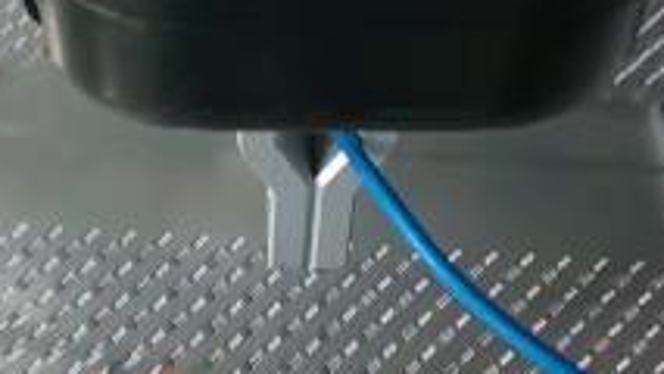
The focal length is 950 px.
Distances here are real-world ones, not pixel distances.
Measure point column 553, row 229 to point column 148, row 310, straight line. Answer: 23.2 cm
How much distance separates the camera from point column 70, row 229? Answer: 50.7 cm
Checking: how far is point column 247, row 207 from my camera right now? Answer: 53.1 cm
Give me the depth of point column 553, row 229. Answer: 55.0 cm
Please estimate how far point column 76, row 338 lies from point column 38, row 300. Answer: 3.0 cm
